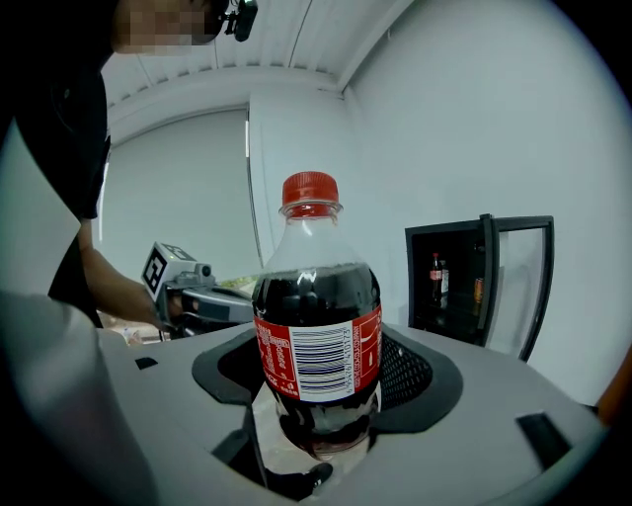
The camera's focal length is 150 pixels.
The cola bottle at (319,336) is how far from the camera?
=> The cola bottle at (319,336) sits about 5.4 centimetres away.
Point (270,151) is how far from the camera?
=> Point (270,151) sits about 100.4 centimetres away.
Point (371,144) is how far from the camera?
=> Point (371,144) sits about 111.5 centimetres away.
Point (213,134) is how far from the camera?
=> Point (213,134) sits about 95.1 centimetres away.
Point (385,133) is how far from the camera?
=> Point (385,133) sits about 97.2 centimetres away.
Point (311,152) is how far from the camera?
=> Point (311,152) sits about 110.4 centimetres away.
